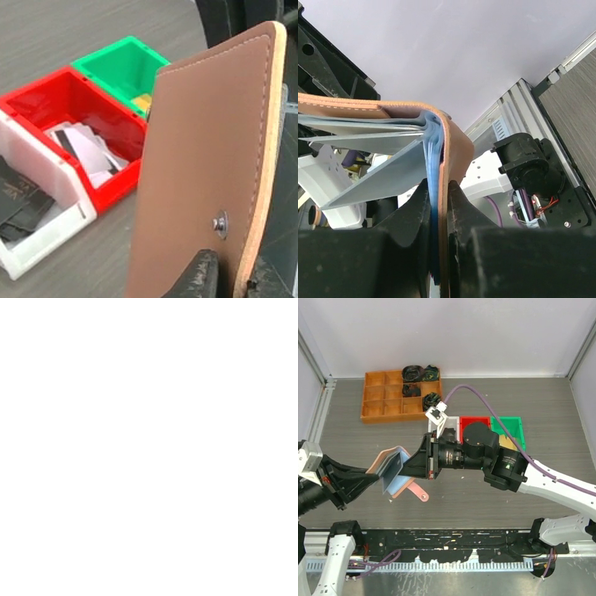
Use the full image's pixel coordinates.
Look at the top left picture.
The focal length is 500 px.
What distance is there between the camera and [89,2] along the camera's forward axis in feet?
3.182

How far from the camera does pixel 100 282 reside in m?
0.581

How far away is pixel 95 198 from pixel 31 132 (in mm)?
105

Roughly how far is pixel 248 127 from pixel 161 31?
84.2cm

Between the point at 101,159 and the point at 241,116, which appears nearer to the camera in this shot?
the point at 241,116

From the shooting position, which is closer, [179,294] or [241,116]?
[179,294]

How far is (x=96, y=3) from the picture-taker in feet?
3.195

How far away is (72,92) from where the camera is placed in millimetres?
722

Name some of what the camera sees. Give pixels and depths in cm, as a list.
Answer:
- card holder (210,151): 14.8 cm

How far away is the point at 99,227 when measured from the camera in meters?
0.633

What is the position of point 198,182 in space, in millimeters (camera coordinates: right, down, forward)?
(15, 10, 150)

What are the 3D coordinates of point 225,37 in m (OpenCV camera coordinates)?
(0.035, -0.050, 0.229)

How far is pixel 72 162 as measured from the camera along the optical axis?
1.952 feet

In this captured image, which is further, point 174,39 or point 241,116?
point 174,39

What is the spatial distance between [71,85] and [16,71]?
0.137m

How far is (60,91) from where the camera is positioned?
71.6cm

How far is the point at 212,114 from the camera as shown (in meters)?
0.151

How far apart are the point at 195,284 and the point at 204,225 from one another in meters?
0.034
